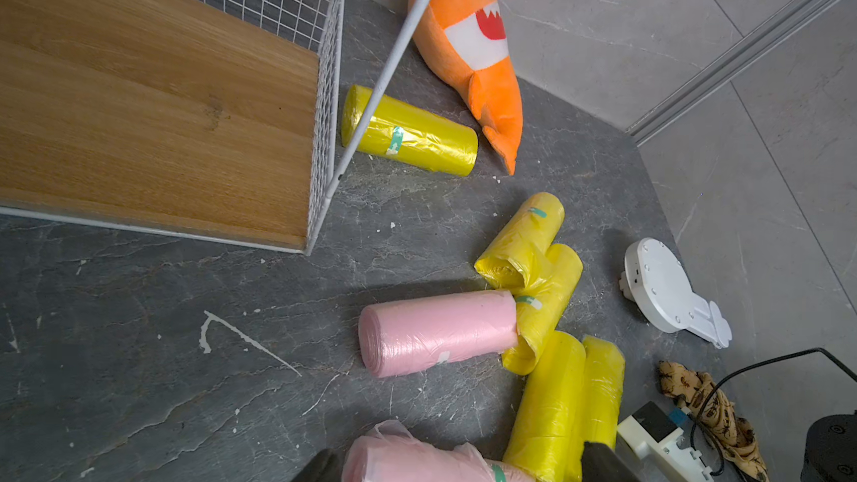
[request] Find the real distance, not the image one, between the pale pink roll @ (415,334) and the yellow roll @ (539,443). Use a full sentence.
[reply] The distance from the pale pink roll @ (415,334) to the yellow roll @ (539,443) is 5.2 in.
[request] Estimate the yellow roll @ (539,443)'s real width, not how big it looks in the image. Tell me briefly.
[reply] The yellow roll @ (539,443) is approximately 1.9 in in width.
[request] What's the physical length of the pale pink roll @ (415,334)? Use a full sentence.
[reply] Lengthwise, the pale pink roll @ (415,334) comes in at around 5.2 in.
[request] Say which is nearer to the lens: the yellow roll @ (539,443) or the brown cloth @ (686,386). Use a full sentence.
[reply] Between the yellow roll @ (539,443) and the brown cloth @ (686,386), the one that comes first in depth is the yellow roll.
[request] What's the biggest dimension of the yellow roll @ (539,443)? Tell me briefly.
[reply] Along its longest axis, the yellow roll @ (539,443) measures 4.8 in.
